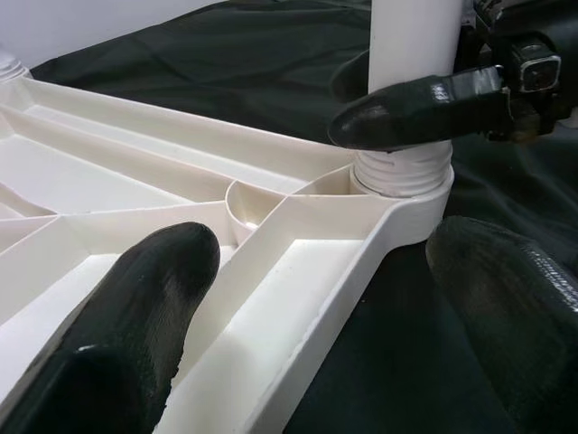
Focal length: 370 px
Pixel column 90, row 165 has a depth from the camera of 26.8 centimetres.
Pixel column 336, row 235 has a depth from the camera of 17.8 centimetres.
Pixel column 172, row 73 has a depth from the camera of 40.7 centimetres.
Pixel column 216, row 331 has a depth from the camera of 14.7 centimetres.
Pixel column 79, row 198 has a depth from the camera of 23.6 centimetres.
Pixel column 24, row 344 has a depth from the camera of 16.1 centimetres.
